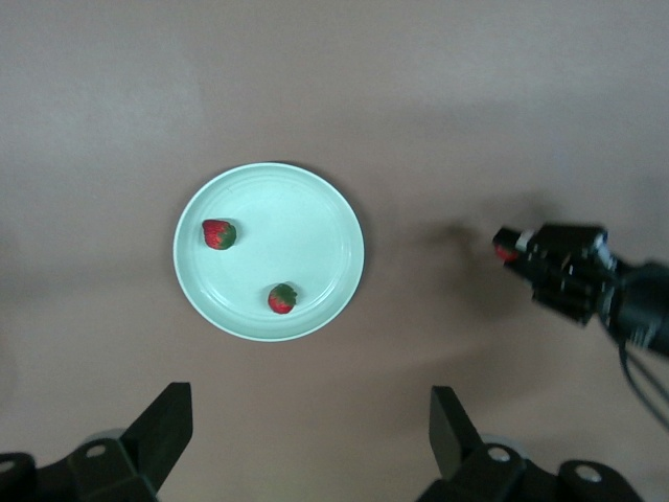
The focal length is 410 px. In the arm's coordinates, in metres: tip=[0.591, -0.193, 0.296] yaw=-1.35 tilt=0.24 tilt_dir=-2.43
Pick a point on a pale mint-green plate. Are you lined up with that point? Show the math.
Pale mint-green plate: pixel (298, 229)
Spot straight below the gripper: (296, 234)
Gap right in the image ≈ 0.002 m
Gap up in the image ≈ 0.006 m
Image right, in the arm's axes = (cos(yaw), sin(yaw)) = (cos(-1.35), sin(-1.35)) = (0.219, -0.976)
Image up, in the arm's axes = (-sin(yaw), cos(yaw)) = (0.976, 0.219)
Move = gap right × image right + gap up × image up = 0.002 × (0.219, -0.976) + 0.006 × (0.976, 0.219) = (0.006, -0.001) m
Goal = tip + move = (0.591, -0.193) + (0.006, -0.001) = (0.597, -0.194) m
Length of the move = √(0.006² + (-0.001)²) = 0.006 m
Lined up (within 0.02 m)? 0.006 < 0.02, so yes
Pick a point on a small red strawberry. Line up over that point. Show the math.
Small red strawberry: pixel (220, 230)
Spot straight below the gripper: (296, 234)
Gap right in the image ≈ -0.077 m
Gap up in the image ≈ 0.015 m
Image right, in the arm's axes = (cos(yaw), sin(yaw)) = (cos(-1.35), sin(-1.35)) = (0.219, -0.976)
Image up, in the arm's axes = (-sin(yaw), cos(yaw)) = (0.976, 0.219)
Move = gap right × image right + gap up × image up = -0.077 × (0.219, -0.976) + 0.015 × (0.976, 0.219) = (-0.002, 0.078) m
Goal = tip + move = (0.591, -0.193) + (-0.002, 0.078) = (0.589, -0.115) m
Length of the move = √((-0.002)² + 0.078²) = 0.078 m
Lined up already (within 0.02 m)? 0.078 ≥ 0.02, so no
